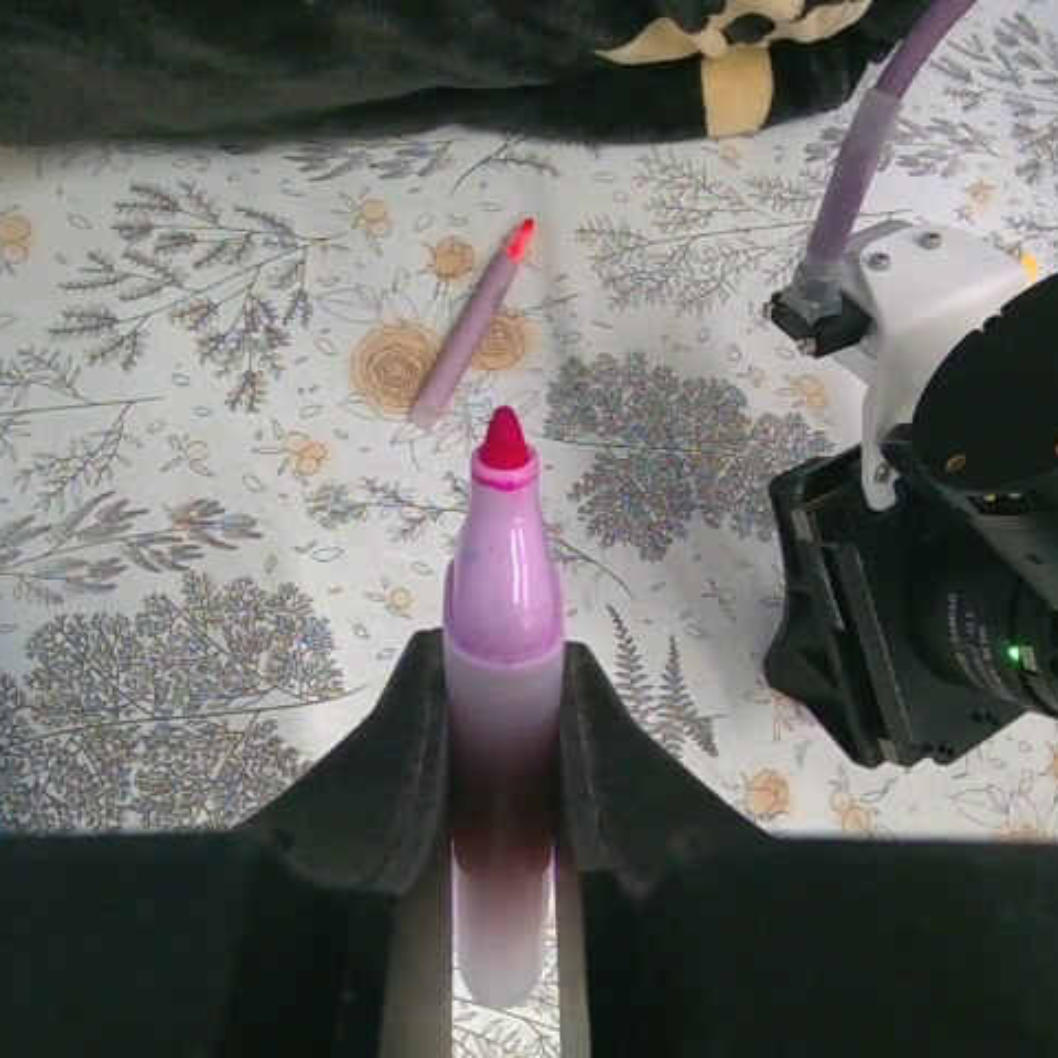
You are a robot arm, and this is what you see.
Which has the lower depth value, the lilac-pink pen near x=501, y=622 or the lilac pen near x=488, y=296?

the lilac-pink pen

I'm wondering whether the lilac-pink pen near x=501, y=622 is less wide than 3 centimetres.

yes

